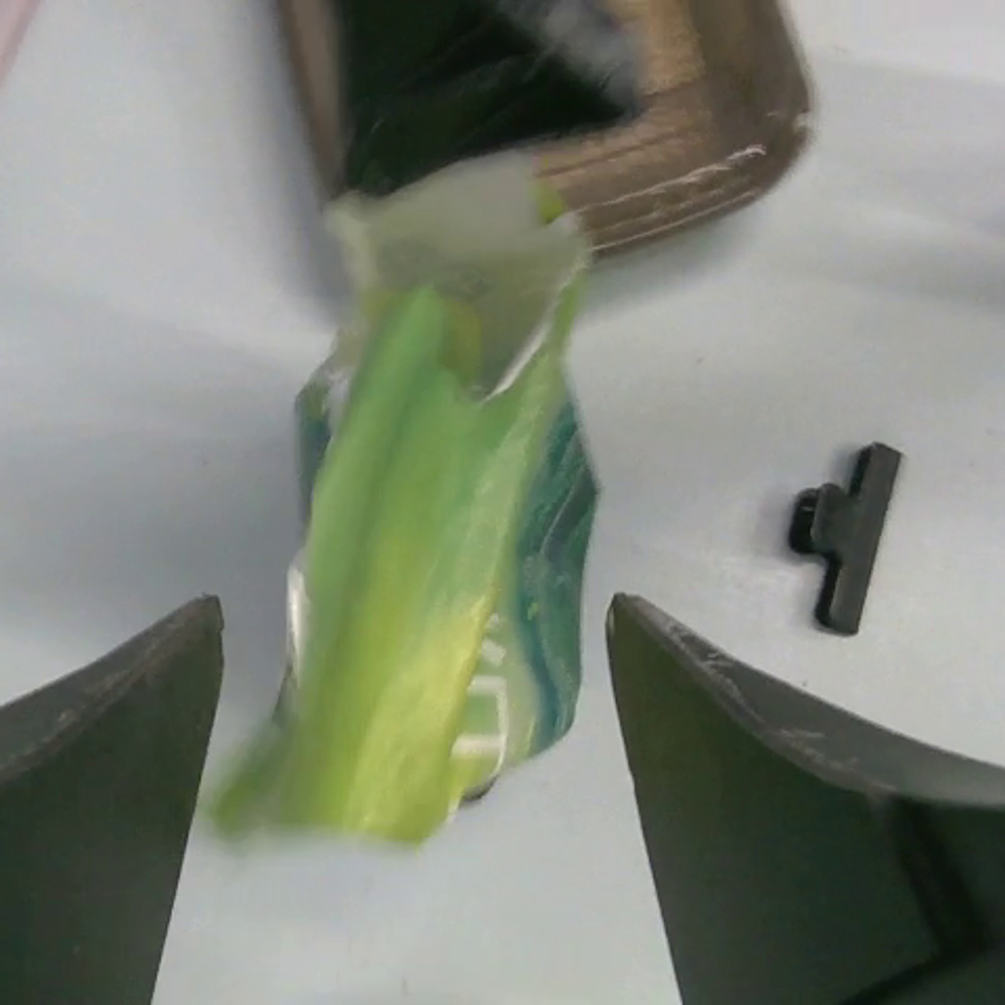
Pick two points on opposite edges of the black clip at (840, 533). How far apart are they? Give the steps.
True size ≈ 4.4 cm
Opposite edges: (791, 521), (878, 543)
Size in the image = sqrt((878 - 791)^2 + (543 - 521)^2) = 90 px
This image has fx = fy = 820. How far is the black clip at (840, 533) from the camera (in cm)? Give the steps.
Distance = focal length * true size / size in the image = 820 * 4.4 / 90 = 40.1 cm
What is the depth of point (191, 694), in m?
0.136
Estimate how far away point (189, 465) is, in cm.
47.5
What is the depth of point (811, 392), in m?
0.446
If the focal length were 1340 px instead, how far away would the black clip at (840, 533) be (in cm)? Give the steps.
Distance = focal length * true size / size in the image = 1340 * 4.4 / 90 = 65.5 cm
